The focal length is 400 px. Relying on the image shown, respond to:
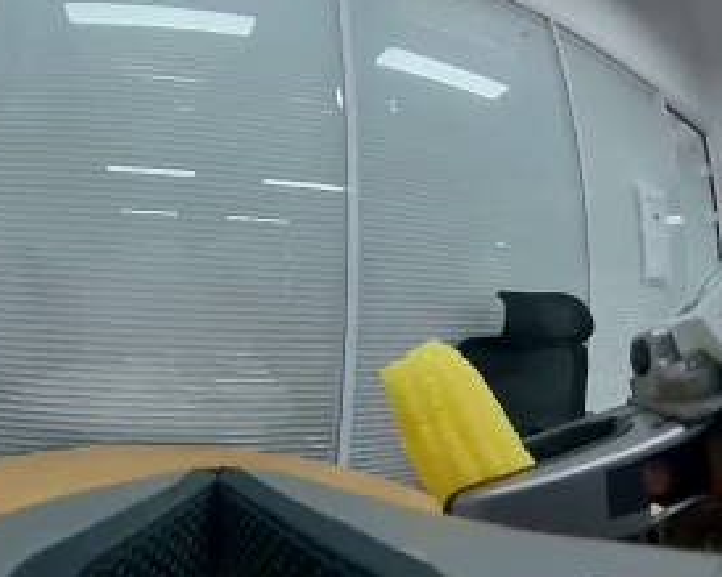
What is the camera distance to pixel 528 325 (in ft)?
3.894

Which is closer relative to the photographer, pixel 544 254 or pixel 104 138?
pixel 104 138

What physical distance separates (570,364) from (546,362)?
0.370ft

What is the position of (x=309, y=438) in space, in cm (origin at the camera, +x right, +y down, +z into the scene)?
(-12.0, 39.7, 102.3)

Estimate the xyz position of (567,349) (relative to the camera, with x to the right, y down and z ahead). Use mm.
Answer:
(697, 198, 1364)

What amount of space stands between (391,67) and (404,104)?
0.128m

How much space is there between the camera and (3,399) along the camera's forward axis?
0.650 m

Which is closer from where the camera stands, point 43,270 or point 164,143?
point 43,270

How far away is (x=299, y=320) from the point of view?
39.99 inches

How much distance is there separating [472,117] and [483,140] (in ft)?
0.283

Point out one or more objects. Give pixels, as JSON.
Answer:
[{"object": "corn cob", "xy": [454, 414]}]

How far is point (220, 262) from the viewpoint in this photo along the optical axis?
0.919 meters

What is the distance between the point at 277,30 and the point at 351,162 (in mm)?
446

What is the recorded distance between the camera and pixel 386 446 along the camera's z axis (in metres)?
1.132

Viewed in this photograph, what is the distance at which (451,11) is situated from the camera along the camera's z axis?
4.466 ft

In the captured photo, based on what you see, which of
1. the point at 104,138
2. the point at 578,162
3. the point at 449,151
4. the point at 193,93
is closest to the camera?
the point at 104,138

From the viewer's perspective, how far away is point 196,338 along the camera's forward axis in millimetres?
886

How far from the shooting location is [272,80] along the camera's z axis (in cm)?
100.3
